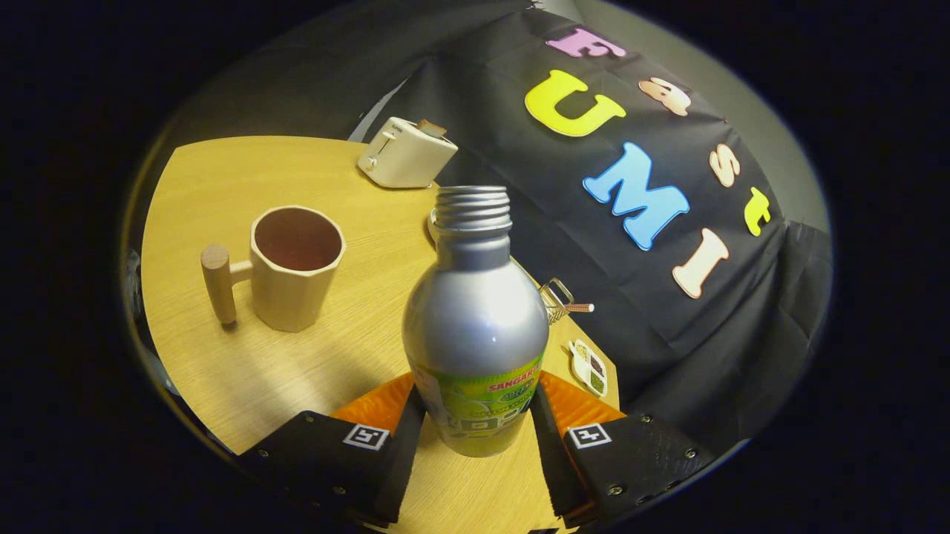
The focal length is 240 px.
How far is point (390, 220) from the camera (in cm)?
42.3
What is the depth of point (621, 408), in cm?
60.6
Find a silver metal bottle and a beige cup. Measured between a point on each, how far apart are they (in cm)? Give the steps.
Silver metal bottle: pixel (476, 316), depth: about 7.8 cm
Beige cup: pixel (298, 245), depth: about 18.5 cm
Offset in the image plane: about 18.1 cm
Depth offset = 18.5 - 7.8 = 10.7 cm
Distance = sqrt(offset in the image plane^2 + depth offset^2) = sqrt(18.1^2 + 10.7^2) = 21.0 cm
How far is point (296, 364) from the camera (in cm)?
15.3
